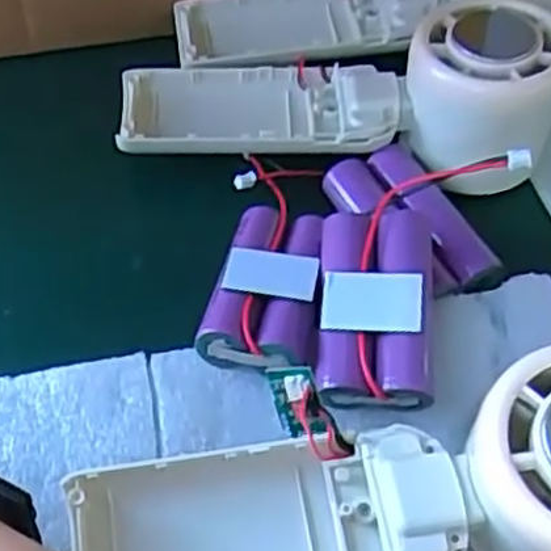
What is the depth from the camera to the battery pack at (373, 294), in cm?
28.2
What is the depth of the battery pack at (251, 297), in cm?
29.9
